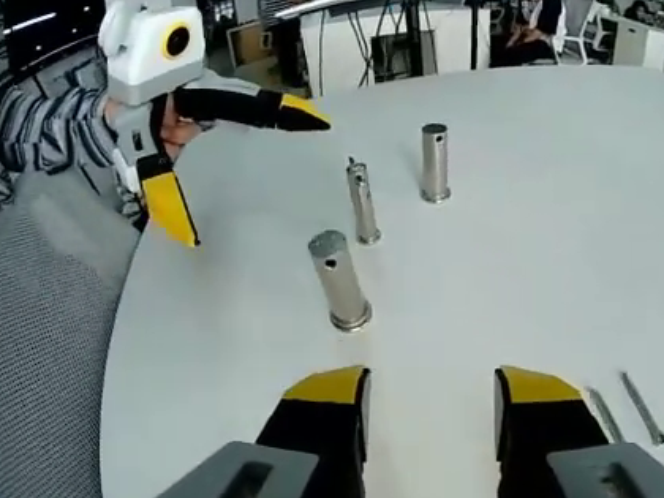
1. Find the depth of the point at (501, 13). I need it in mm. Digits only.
1673
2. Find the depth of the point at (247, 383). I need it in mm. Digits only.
191
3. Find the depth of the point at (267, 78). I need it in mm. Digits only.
3532
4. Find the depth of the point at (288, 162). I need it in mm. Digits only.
375
